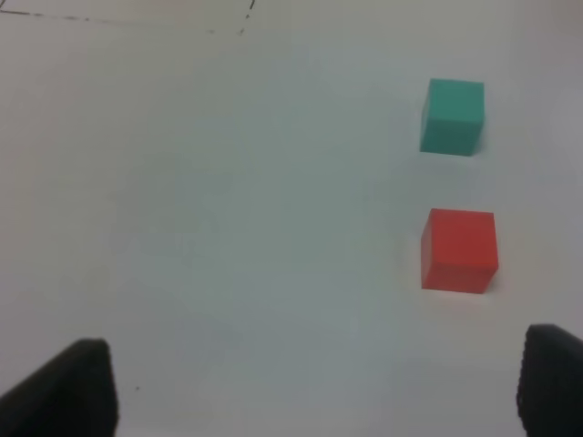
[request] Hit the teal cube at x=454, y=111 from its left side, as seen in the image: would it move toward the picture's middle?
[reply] No.
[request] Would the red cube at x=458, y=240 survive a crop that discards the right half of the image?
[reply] No.
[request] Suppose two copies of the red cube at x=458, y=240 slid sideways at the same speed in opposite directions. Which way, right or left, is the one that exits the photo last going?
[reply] Left.
